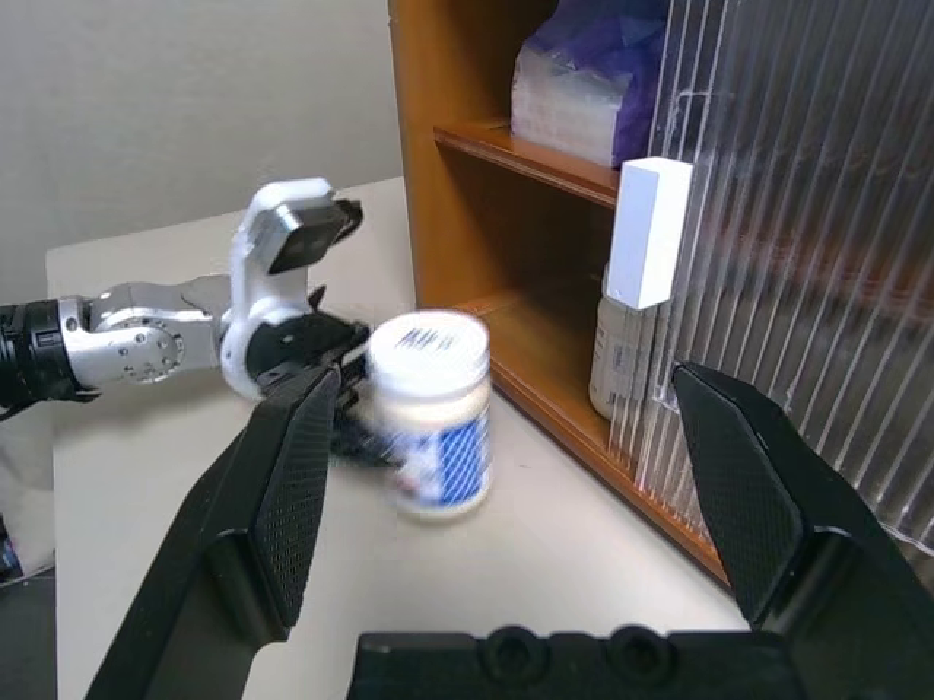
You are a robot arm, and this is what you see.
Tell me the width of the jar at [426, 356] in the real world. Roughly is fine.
That'd be about 5 cm.
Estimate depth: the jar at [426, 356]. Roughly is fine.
Roughly 24 cm from the viewpoint.
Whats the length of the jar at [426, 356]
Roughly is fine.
About 10 cm, I think.
